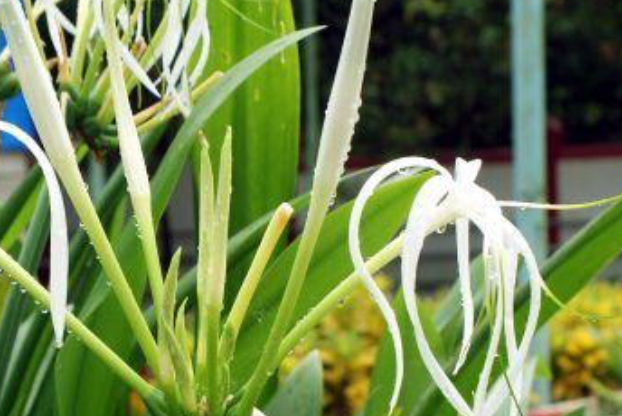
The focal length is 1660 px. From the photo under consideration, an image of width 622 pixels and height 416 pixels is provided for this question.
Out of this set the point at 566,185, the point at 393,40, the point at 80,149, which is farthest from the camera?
the point at 393,40

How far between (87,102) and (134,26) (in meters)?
0.06

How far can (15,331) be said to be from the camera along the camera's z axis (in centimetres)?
96

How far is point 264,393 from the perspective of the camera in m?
1.16

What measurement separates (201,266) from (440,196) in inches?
3.9

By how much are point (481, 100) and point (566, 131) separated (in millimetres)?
1055

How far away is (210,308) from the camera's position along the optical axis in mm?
642

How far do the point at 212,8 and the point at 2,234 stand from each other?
227 millimetres

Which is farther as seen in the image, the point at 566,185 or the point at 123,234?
the point at 566,185

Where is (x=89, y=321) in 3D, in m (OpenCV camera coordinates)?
(-0.13, 0.07, 0.98)

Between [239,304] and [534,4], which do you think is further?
[534,4]

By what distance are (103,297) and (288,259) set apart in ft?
0.42

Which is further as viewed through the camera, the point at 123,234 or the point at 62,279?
the point at 123,234

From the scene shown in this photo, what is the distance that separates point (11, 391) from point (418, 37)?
1541cm

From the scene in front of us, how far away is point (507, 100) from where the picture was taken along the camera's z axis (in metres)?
16.2

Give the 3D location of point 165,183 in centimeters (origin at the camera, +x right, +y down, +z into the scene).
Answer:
(-8, -1, 97)

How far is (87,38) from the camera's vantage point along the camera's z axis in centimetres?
91

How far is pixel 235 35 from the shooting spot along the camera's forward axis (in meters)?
1.13

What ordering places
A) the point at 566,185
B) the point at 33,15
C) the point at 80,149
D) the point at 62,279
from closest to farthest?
the point at 62,279 < the point at 33,15 < the point at 80,149 < the point at 566,185

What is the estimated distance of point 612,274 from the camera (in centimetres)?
1382

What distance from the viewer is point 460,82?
15987 millimetres

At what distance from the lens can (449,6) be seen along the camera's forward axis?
52.2 feet

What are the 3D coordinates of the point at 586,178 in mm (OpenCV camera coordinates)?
(2253, -244, 13873)
